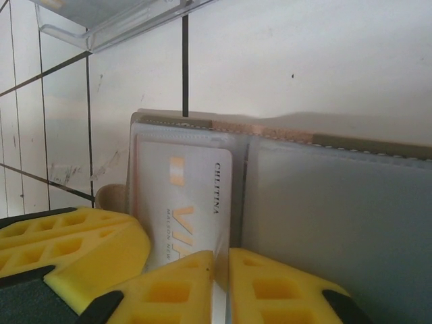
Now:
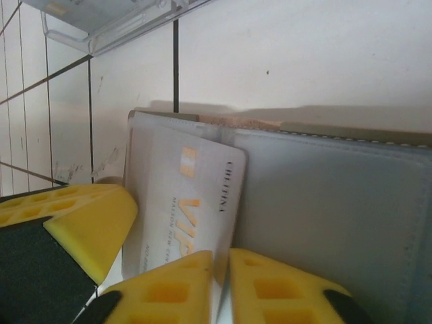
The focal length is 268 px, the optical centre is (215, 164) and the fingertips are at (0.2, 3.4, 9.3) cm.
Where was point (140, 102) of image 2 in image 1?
[144, 104]
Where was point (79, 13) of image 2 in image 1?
[77, 6]
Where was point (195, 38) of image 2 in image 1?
[207, 35]
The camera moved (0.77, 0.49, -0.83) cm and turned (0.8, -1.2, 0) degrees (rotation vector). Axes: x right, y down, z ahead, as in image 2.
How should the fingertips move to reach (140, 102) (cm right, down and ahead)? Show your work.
Same point in image 1: (144, 104)
Lens distortion: small
Corrected for the turn = (144, 104) rotated by (-0.8, 1.2, 0) degrees = (150, 108)
Parallax in x = 150 - 140 = 10 px
Pixels from centre = 150 - 215 = -65 px
Depth = (focal length × move right - pixels from centre × move ahead) / parallax = (268 × 0.77 - (-65) × (-0.83)) / 10 = (206.36 - 53.95) / 10 = 152.41 / 10 = 15.2 cm
Right of the camera = (x - centre x) × depth / focal length = (140 - 215) × 15.2 / 268 = -4.3 cm
Down from the camera = (y - centre y) × depth / focal length = (102 - 164) × 15.2 / 268 = -3.5 cm
From the fingertips = (right, down, depth) - fingertips = (-4.3, -3.5, 15.2) - (0.2, 3.4, 9.3) = (-4.5, -6.9, 5.9) cm
Would closing now pinch that exact spot? no
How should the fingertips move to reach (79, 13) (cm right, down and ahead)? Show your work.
Same point in image 1: (77, 6)
Lens distortion: small
Corrected for the turn = (77, 6) rotated by (-0.8, 1.2, 0) degrees = (85, 13)
Parallax in x = 85 - 79 = 6 px, too small to triangulate
Estimated depth ≈ 14.7 cm
Right of the camera ≈ -7.6 cm
Down from the camera ≈ -8.5 cm
From the fingertips = (right, down, depth) - fingertips = (-7.6, -8.5, 14.7) - (0.2, 3.4, 9.3) = (-7.8, -11.9, 5.4) cm
Would closing now pinch that exact spot? no
